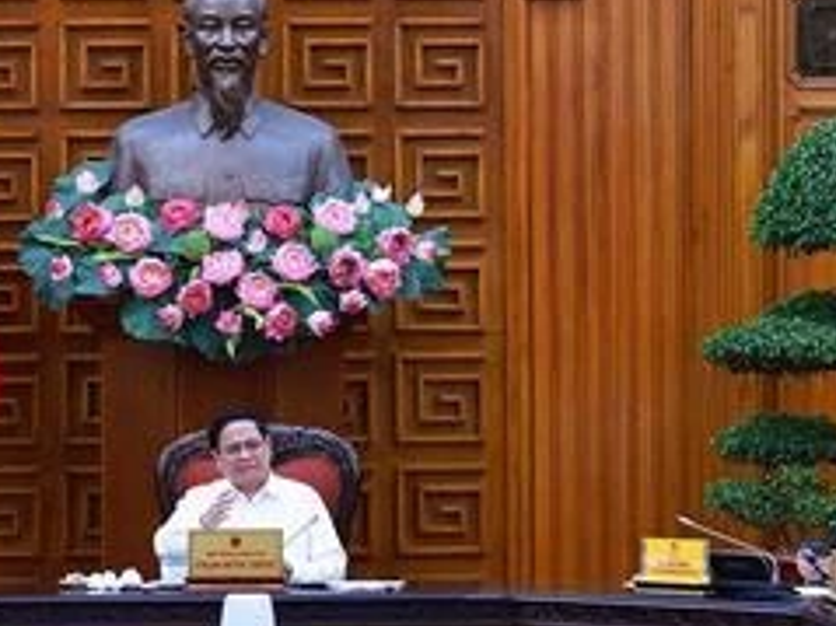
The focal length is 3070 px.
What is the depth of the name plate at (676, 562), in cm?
714.5
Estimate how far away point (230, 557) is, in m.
6.90
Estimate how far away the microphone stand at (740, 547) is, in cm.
713.3
